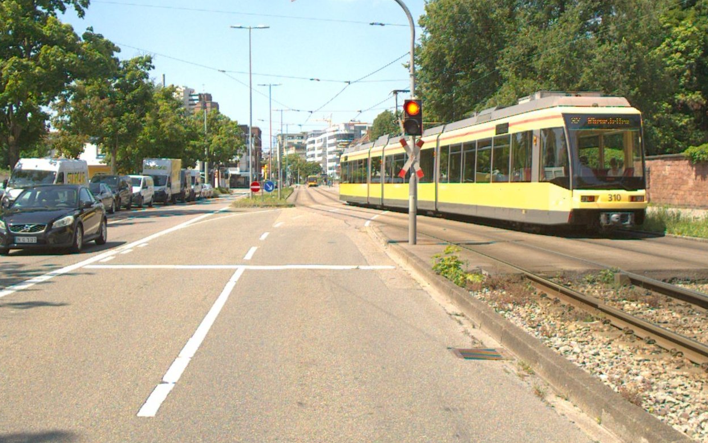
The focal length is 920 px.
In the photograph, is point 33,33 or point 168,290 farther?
point 33,33

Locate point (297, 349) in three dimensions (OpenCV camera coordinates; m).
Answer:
(-0.52, 1.12, 8.51)

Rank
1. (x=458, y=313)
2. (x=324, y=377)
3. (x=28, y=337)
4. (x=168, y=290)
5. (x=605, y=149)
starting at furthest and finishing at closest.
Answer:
(x=605, y=149) > (x=168, y=290) > (x=458, y=313) > (x=28, y=337) > (x=324, y=377)

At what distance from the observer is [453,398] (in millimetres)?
6648

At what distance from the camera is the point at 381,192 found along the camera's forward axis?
44024mm

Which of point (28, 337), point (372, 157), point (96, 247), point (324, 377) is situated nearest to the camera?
point (324, 377)

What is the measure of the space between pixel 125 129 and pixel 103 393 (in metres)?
54.5

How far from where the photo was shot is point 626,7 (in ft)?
214

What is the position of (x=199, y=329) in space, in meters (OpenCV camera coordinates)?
(-1.62, 1.07, 9.64)

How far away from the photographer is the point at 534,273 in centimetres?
1371

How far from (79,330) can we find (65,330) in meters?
0.14

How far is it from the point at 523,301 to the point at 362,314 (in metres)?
2.24

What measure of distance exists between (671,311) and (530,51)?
2262 inches

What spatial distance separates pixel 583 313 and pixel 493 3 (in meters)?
53.2

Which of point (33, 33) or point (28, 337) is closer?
point (28, 337)

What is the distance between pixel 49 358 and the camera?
7.88 meters

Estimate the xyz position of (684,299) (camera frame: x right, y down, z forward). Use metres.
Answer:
(4.27, 0.96, 12.09)

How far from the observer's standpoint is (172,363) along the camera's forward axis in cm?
771

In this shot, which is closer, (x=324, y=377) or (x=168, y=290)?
(x=324, y=377)

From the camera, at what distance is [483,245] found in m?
19.6

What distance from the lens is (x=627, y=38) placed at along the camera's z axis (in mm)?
59469

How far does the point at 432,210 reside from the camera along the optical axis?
1383 inches

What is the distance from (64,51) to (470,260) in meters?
32.5
